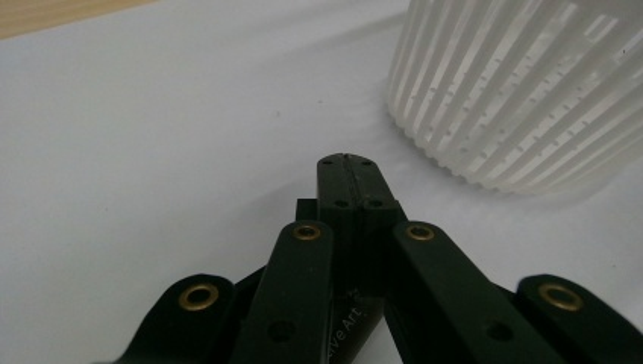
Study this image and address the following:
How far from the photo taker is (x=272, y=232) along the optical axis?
0.401 ft

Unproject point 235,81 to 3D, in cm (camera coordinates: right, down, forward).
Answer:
(-4.3, -5.0, 16.3)

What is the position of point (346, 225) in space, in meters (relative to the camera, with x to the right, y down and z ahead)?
(0.006, 0.010, 0.080)

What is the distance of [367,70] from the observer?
17.2 cm

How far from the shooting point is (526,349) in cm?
4.4

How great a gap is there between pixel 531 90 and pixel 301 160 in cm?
8.5

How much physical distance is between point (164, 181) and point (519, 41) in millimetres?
127

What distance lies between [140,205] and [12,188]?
5.1 cm

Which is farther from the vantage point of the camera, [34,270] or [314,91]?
[314,91]

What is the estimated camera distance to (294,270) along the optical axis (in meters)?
0.06

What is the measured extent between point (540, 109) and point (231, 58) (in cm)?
14.2

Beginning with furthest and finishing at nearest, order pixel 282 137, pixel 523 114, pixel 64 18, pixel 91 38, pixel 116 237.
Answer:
1. pixel 64 18
2. pixel 91 38
3. pixel 282 137
4. pixel 116 237
5. pixel 523 114

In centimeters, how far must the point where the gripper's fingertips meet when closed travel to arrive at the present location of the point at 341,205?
2.9

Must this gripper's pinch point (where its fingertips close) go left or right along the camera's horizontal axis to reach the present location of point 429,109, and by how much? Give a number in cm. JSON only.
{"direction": "right", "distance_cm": 3.0}

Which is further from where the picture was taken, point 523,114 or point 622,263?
point 622,263

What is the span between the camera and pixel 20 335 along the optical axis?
0.10 meters

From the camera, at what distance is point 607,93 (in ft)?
0.26

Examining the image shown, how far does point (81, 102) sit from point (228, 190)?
87mm

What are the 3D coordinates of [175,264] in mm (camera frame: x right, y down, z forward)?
(-51, 29, 115)

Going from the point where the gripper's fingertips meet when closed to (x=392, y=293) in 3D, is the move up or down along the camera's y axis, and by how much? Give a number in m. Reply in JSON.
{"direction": "down", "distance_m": 0.024}

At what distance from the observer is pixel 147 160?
0.14m

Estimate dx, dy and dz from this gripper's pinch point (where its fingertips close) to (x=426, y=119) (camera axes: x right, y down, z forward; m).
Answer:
(0.030, -0.026, 0.013)

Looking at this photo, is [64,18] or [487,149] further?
[64,18]

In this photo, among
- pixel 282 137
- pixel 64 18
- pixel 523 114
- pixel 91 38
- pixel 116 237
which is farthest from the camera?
pixel 64 18

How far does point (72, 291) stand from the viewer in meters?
0.11

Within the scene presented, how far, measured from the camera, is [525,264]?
4.78 inches
